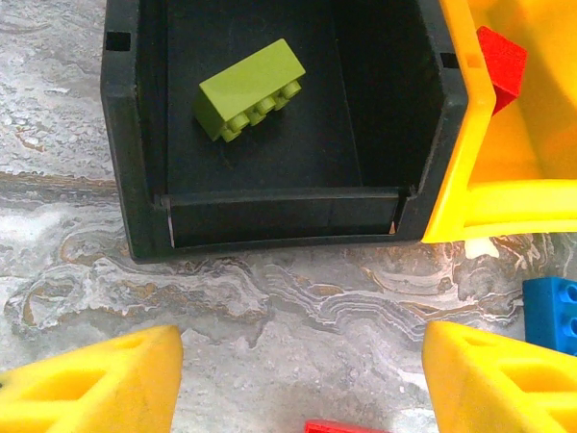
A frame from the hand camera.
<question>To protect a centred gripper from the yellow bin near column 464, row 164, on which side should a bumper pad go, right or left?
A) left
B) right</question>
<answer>B</answer>
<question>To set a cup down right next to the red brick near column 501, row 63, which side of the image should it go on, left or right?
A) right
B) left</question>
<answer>A</answer>
